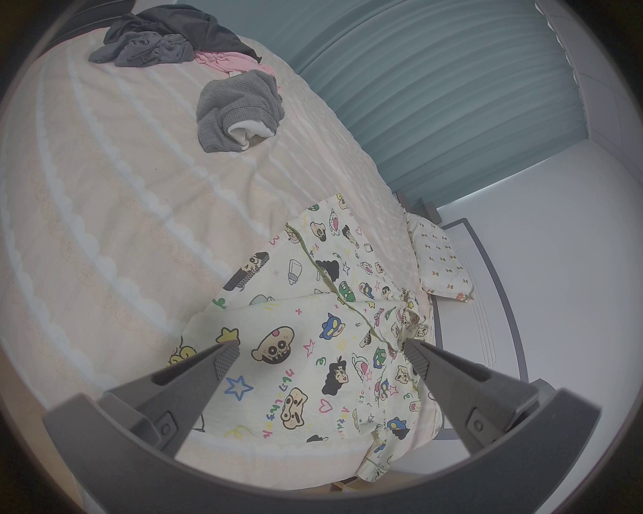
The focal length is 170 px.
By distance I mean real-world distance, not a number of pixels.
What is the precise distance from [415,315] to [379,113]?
1.382 metres

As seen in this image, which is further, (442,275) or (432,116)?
(432,116)

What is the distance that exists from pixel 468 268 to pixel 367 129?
4.112 feet

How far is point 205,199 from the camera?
180 mm

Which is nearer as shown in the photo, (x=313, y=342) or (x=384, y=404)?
(x=313, y=342)

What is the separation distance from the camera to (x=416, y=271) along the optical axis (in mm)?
843

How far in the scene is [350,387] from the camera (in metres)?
0.238

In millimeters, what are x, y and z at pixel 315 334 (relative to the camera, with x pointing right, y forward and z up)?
(-6, 229, -108)

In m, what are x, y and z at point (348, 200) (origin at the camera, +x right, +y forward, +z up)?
(0.084, 0.487, 0.163)

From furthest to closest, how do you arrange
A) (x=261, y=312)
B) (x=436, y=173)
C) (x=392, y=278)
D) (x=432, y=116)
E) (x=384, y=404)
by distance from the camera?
1. (x=436, y=173)
2. (x=432, y=116)
3. (x=392, y=278)
4. (x=384, y=404)
5. (x=261, y=312)

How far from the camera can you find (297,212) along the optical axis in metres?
0.290

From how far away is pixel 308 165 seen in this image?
390mm

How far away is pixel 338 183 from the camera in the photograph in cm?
47.4

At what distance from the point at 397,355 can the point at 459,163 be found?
65.29 inches

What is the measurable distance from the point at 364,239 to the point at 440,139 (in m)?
1.366

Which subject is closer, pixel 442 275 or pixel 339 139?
pixel 339 139

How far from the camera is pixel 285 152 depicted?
0.337m

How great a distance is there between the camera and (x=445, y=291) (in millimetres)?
821

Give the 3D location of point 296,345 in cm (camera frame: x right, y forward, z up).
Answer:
(-3.0, 20.1, -11.1)

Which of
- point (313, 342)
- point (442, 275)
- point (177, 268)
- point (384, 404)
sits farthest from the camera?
point (442, 275)

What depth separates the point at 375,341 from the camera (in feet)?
1.092

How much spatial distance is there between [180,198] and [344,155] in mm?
671

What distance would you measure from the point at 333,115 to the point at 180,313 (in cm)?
114.5
